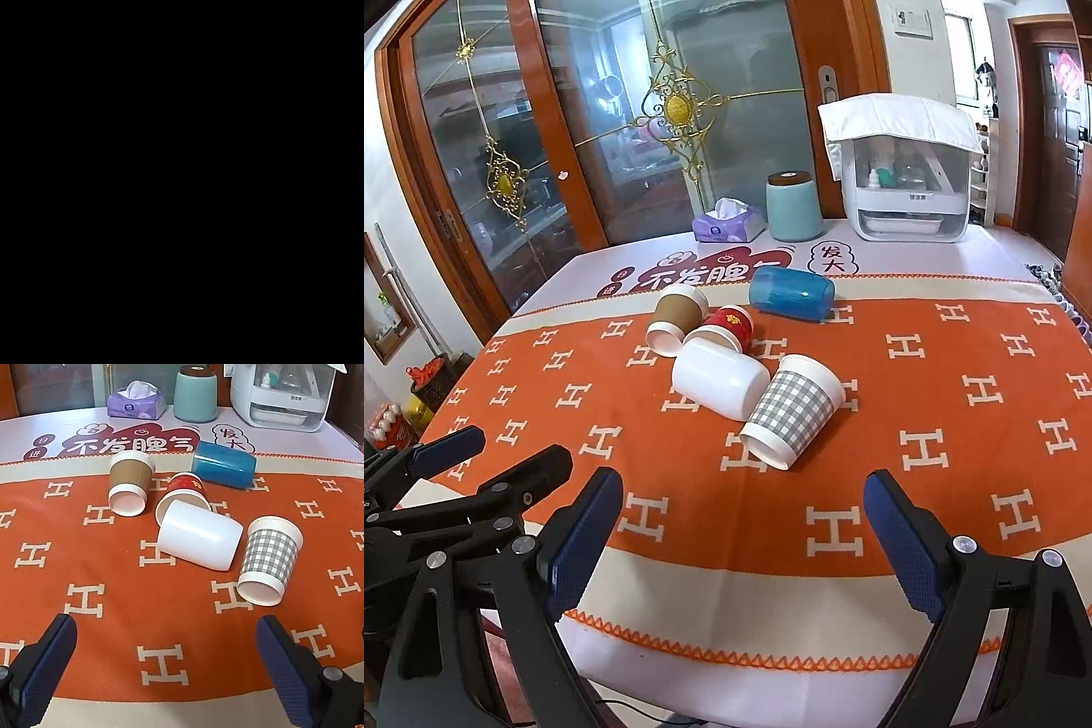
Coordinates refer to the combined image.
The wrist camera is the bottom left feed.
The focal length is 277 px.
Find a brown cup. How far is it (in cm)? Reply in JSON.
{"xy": [130, 477], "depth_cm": 38.2}
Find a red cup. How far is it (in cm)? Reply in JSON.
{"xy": [184, 491], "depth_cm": 34.7}
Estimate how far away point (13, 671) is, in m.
0.075
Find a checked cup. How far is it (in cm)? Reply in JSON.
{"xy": [269, 560], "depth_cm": 28.4}
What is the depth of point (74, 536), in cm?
37.8
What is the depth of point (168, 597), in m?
0.318
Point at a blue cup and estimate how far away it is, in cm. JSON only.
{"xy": [223, 469], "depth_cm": 43.9}
